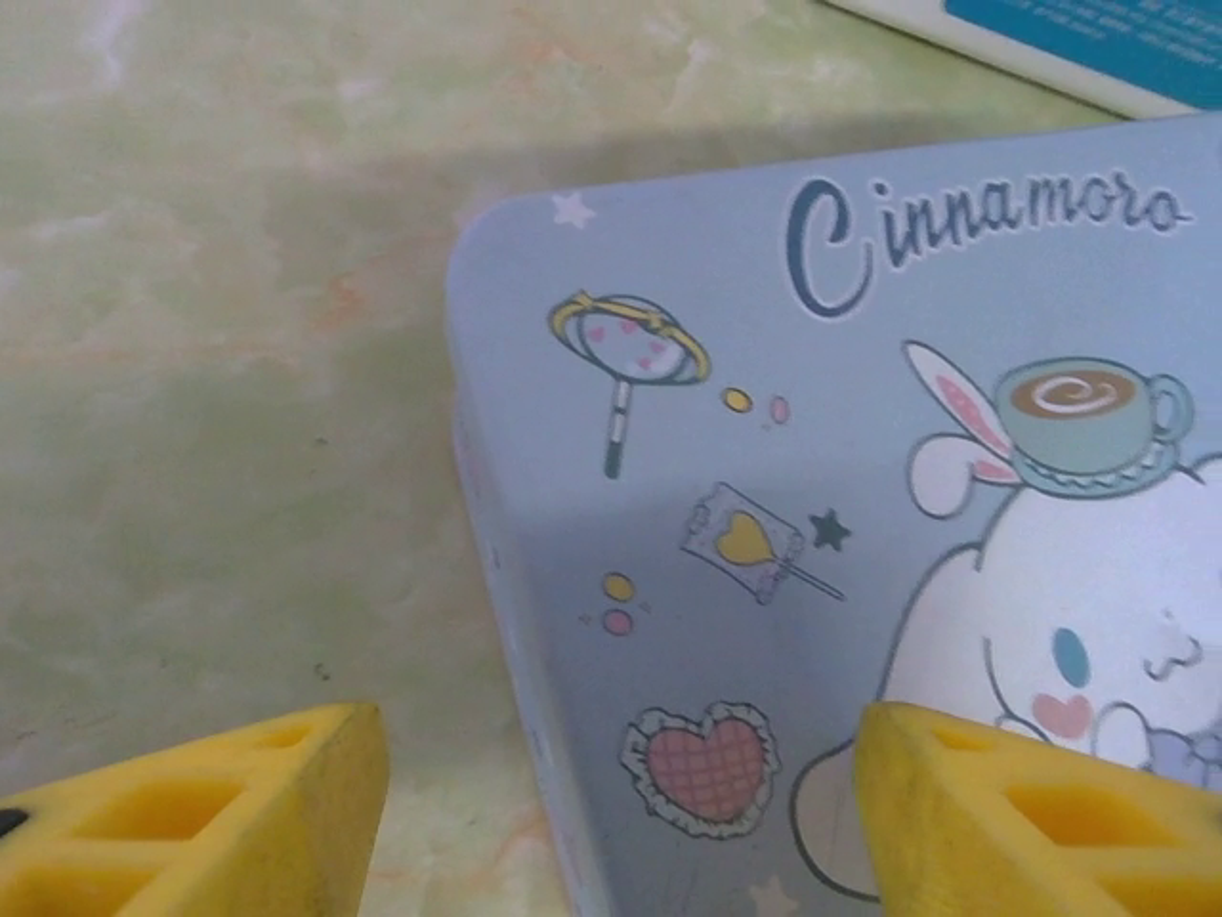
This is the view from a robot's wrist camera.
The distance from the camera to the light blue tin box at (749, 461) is 102 mm.
